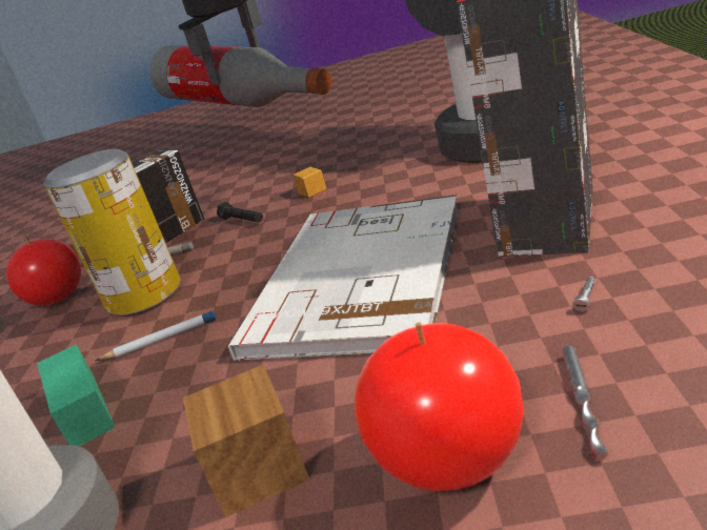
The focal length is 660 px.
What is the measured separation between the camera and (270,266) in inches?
21.30

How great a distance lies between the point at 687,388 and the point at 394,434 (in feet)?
0.494

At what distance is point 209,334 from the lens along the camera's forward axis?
468 mm

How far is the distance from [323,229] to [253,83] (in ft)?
1.171

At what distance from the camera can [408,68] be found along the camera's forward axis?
1039mm

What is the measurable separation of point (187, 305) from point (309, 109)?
528mm

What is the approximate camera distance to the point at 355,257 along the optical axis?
491mm

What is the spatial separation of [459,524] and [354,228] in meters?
0.295

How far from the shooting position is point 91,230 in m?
0.484

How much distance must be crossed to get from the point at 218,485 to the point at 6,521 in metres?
0.094

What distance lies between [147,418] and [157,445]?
0.030m

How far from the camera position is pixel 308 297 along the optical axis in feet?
1.494

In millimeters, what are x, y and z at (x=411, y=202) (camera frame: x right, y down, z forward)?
(49, -53, 553)

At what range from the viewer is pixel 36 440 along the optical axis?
0.981ft

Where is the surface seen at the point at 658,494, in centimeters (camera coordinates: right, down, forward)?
(12.3, 9.3, 27.0)

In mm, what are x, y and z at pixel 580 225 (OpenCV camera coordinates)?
(148, -26, 433)

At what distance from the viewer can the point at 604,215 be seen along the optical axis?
48.1 centimetres

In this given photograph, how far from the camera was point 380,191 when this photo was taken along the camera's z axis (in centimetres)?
62.4
